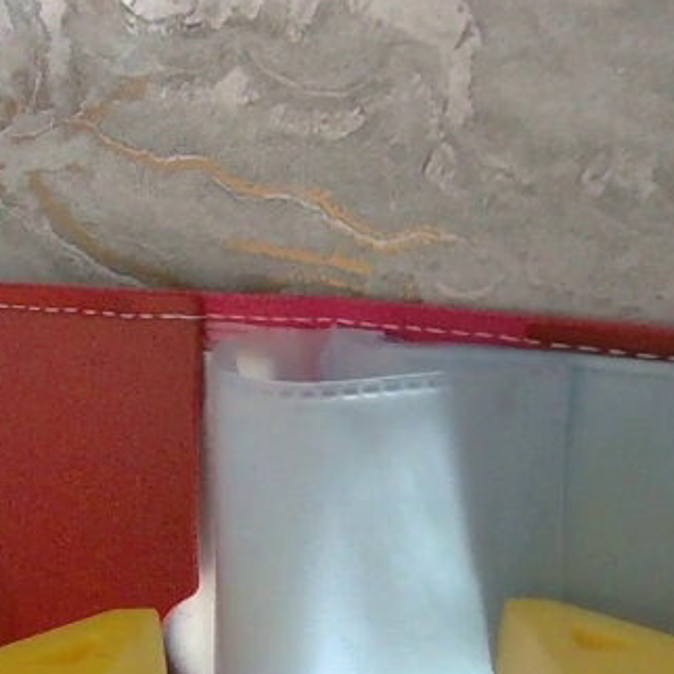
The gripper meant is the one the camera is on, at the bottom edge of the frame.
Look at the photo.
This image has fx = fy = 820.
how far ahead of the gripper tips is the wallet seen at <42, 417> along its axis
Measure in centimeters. 3.5
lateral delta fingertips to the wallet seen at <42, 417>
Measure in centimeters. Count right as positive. -4.3
